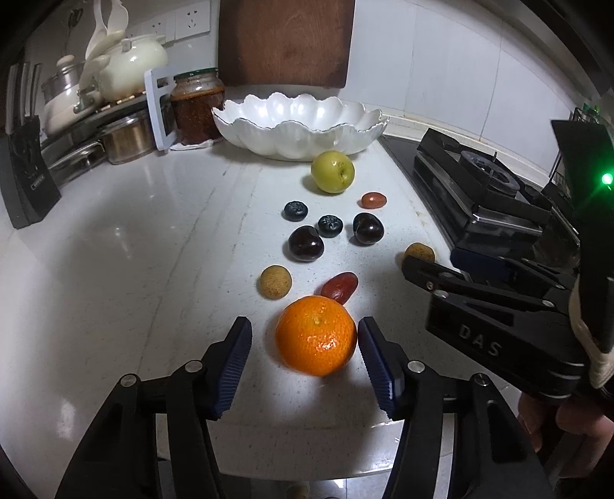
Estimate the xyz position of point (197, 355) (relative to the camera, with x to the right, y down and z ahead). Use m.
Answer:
(-0.068, 0.060, 0.130)

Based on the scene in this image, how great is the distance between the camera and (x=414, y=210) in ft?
0.820

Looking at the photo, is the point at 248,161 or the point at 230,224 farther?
the point at 248,161

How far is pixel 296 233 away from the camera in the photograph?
0.587 feet

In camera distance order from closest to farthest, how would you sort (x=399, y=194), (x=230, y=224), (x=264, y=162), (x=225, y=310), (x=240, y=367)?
(x=240, y=367) < (x=225, y=310) < (x=230, y=224) < (x=399, y=194) < (x=264, y=162)

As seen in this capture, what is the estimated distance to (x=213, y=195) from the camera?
0.249 m

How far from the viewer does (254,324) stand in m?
0.149

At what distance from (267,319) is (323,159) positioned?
0.171 meters

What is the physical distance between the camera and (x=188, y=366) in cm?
7.2

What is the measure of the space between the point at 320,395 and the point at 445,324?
0.259ft

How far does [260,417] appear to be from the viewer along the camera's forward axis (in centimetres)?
10.8

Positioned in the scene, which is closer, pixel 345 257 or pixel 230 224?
pixel 345 257

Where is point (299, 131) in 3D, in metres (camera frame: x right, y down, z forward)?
(-0.006, -0.145, 0.238)

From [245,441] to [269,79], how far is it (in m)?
0.544

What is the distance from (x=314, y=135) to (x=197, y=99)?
233 mm

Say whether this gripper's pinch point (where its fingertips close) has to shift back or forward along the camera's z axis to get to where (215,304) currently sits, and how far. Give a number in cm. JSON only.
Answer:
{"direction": "forward", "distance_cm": 2.6}

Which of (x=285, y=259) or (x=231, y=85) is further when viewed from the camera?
(x=231, y=85)

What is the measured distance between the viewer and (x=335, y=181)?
9.22 inches

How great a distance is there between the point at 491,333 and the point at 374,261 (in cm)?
13.1

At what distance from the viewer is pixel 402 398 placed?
62 mm

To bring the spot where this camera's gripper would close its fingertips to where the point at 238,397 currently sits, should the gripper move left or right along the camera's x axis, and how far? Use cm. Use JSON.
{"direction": "left", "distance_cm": 3.7}

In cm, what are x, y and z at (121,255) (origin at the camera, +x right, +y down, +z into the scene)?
(-18.1, -0.6, 18.2)

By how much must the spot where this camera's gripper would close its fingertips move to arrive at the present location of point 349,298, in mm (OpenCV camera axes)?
(33, -8, 36)

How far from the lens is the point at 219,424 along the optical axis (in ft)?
0.336

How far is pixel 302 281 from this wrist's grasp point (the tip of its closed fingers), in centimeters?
4.8

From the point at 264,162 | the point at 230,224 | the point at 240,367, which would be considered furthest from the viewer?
the point at 264,162

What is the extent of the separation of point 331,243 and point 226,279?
0.305 ft
